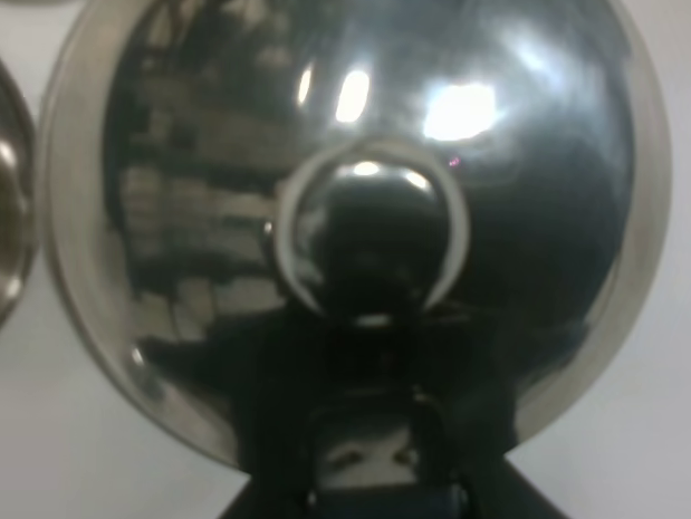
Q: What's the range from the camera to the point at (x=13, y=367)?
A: Roughly 21.1 cm
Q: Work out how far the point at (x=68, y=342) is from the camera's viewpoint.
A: Roughly 22.6 cm
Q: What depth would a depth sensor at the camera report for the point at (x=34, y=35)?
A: Roughly 19.1 cm
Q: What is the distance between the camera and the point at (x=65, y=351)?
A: Roughly 22.5 cm
